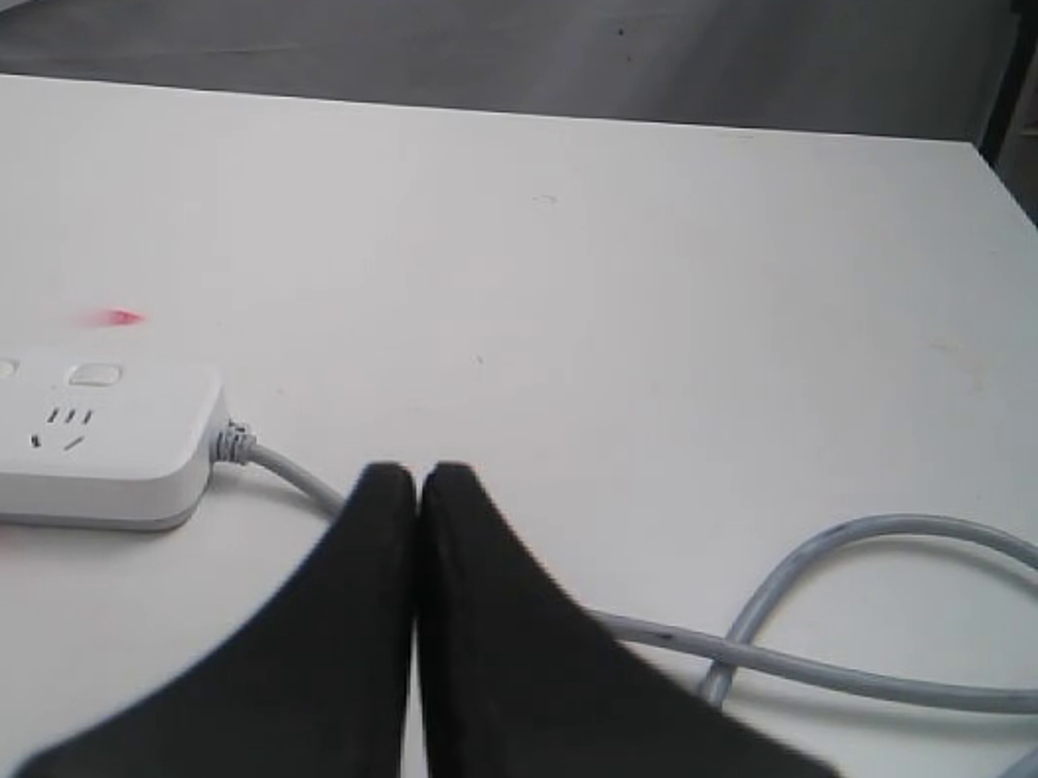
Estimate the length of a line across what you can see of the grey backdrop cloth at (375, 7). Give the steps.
Actual span ≈ 115.9 cm
Edges: (18, 7), (1005, 7)
Span in pixels = 1005 − 18 = 987 px
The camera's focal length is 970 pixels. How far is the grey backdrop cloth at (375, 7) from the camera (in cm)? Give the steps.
Distance from the camera = focal length × actual span ÷ span in pixels = 970 × 115.9 ÷ 987 = 113.9 cm
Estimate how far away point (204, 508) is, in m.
0.36
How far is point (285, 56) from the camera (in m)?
1.22
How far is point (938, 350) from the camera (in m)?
0.46
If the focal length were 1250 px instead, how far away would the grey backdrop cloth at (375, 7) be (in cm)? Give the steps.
Distance from the camera = focal length × actual span ÷ span in pixels = 1250 × 115.9 ÷ 987 = 146.8 cm
